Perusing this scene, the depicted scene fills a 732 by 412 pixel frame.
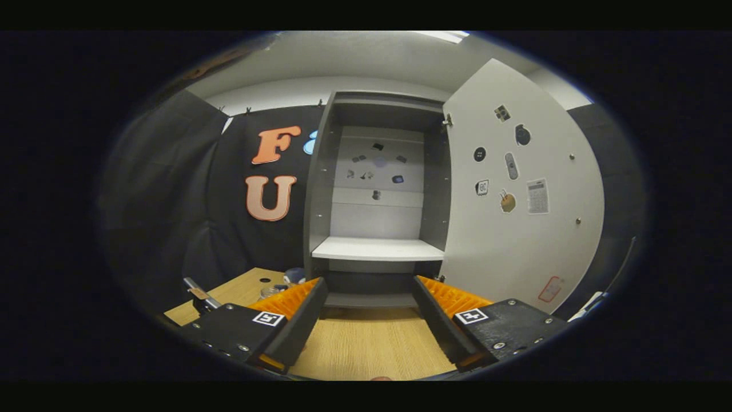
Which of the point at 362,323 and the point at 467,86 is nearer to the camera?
the point at 467,86

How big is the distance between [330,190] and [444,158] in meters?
0.432

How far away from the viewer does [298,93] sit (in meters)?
1.134

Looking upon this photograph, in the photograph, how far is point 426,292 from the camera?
0.107 m

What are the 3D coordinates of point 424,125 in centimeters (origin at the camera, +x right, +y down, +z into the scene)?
(24.9, -42.1, 68.9)

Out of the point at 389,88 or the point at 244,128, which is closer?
the point at 244,128

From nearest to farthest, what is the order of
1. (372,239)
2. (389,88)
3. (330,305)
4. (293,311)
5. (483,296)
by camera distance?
(293,311) < (483,296) < (330,305) < (372,239) < (389,88)

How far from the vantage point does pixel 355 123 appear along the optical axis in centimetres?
72.9

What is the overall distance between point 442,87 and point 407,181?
1494 mm

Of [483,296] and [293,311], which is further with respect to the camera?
[483,296]

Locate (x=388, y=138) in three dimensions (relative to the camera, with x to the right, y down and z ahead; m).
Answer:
(0.101, -0.385, 0.789)

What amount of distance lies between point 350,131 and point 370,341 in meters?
0.927

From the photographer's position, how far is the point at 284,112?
36.71 inches

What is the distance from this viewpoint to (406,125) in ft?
2.329

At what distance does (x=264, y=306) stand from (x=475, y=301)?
127mm

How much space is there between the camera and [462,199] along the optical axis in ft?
1.313

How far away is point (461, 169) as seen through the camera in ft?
1.348

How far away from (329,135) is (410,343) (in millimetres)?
753

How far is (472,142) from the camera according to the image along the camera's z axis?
0.351 m

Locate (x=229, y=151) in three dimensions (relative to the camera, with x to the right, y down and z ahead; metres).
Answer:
(-0.892, -0.430, 0.866)

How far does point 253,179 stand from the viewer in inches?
35.11

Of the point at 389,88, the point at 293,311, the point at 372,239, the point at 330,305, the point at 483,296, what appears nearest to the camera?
the point at 293,311

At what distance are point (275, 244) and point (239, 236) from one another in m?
0.258
